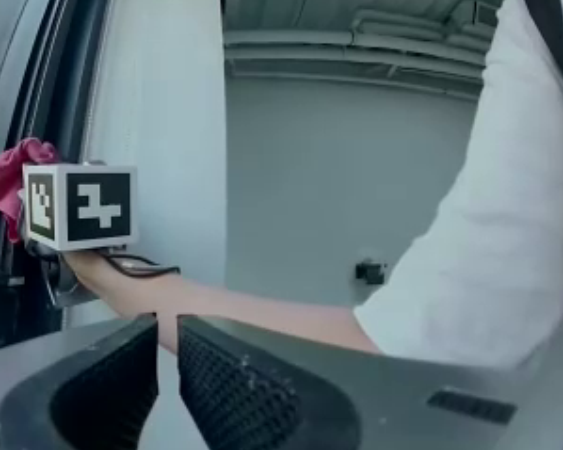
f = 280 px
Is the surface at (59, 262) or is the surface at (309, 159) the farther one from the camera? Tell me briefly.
The surface at (309, 159), I'd say.
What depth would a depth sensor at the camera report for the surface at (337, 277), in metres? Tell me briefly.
2.21 meters.
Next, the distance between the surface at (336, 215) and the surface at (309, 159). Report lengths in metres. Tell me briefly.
Straight line: 0.46 meters.
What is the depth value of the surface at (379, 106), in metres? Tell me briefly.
Looks like 2.41 meters.
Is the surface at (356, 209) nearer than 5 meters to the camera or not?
yes
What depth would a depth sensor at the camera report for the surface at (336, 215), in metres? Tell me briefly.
2.24 meters.
